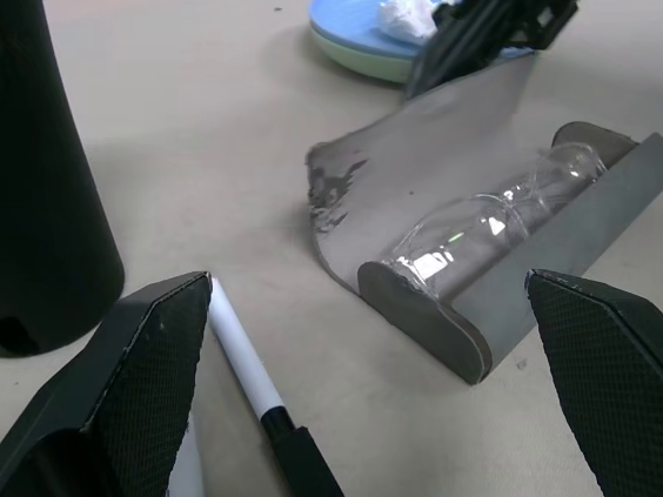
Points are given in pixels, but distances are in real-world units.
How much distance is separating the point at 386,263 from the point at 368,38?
0.848 ft

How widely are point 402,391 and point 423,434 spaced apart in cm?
1.5

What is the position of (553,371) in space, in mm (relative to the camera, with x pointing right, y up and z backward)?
(45, -25, -93)

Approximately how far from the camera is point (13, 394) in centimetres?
14.8

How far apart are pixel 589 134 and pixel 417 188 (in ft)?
0.301

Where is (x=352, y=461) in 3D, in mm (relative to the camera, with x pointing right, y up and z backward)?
(6, -62, -132)

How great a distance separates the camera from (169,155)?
25.2 centimetres

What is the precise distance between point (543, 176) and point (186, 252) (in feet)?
0.529

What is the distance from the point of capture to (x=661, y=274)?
7.28 inches

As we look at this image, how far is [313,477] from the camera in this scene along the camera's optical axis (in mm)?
120

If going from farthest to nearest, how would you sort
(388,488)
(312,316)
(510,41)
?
(510,41)
(312,316)
(388,488)

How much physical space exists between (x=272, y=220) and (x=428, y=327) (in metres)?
0.092

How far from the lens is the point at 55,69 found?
0.427 feet

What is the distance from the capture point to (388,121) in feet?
0.626

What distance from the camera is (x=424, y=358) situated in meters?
0.157

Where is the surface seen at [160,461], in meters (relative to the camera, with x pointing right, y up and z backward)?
(-0.027, -0.034, -0.073)

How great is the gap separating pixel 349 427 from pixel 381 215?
0.092 metres

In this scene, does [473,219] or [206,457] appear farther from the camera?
[473,219]

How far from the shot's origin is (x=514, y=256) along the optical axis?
0.514 ft

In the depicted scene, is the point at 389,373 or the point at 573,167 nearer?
the point at 389,373

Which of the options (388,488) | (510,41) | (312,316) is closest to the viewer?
(388,488)

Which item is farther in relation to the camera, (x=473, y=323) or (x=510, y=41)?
(x=510, y=41)

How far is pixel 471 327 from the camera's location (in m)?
0.140
